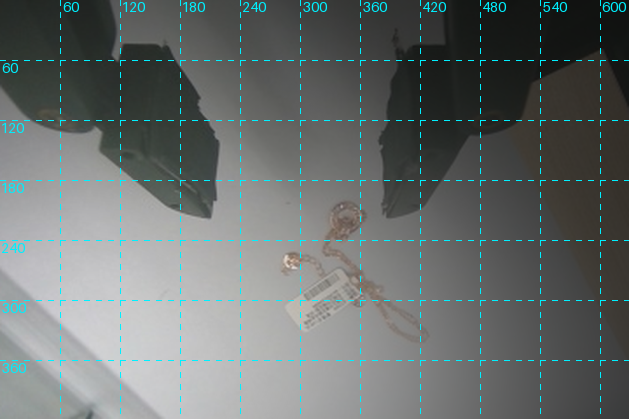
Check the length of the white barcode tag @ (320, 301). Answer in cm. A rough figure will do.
The overall length of the white barcode tag @ (320, 301) works out to 3 centimeters.
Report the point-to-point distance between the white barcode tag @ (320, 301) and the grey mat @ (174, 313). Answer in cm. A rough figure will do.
Measured in 3D, the distance from the white barcode tag @ (320, 301) to the grey mat @ (174, 313) is 6 centimeters.
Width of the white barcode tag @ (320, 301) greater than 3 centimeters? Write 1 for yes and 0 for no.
0
